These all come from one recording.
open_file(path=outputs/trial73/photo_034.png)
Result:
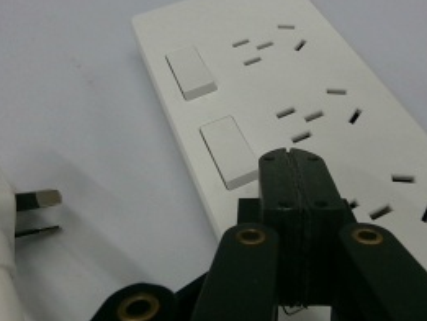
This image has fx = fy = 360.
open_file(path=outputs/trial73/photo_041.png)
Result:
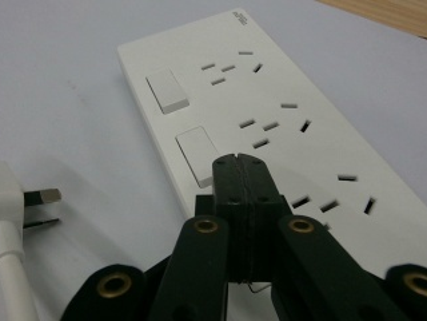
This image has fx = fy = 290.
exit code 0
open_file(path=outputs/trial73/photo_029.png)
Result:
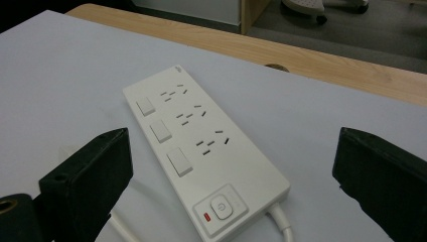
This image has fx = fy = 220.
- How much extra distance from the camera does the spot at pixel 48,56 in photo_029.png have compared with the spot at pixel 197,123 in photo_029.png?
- About 0.153 metres.
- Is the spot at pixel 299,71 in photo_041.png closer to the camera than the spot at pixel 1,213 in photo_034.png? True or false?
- False.
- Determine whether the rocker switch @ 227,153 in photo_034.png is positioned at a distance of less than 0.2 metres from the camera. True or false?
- True.
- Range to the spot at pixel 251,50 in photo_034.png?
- About 0.155 metres.
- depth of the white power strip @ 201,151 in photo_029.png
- About 0.210 metres.
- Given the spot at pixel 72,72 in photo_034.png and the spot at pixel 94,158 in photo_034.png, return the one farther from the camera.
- The spot at pixel 72,72 in photo_034.png.
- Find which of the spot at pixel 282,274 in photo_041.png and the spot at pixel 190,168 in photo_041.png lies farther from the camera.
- The spot at pixel 190,168 in photo_041.png.
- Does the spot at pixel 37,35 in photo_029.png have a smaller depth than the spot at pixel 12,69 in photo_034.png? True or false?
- False.
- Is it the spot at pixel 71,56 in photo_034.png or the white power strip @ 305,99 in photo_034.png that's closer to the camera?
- The white power strip @ 305,99 in photo_034.png.
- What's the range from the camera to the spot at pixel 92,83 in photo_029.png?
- About 0.330 metres.
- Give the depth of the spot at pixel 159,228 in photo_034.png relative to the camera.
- About 0.146 metres.
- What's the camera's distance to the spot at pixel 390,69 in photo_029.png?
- About 0.325 metres.
